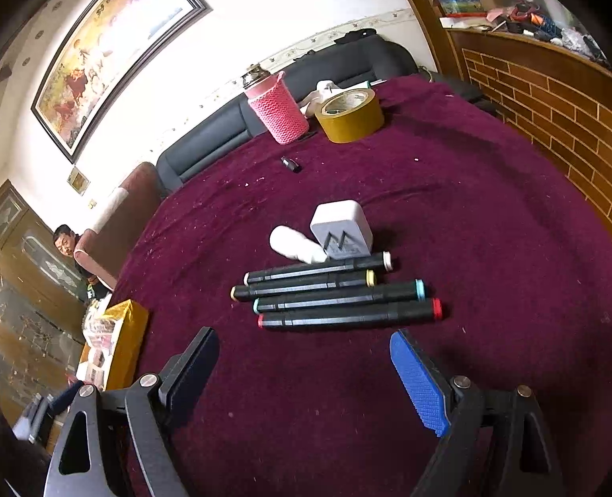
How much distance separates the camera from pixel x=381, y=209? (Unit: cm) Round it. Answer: 23 cm
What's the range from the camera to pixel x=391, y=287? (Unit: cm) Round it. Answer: 16 cm
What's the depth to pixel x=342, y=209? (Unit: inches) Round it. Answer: 7 in
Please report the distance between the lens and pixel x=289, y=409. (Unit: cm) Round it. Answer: 15 cm
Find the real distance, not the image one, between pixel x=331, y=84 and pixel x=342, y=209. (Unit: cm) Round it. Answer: 45 cm
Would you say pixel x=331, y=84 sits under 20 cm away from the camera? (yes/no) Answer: no
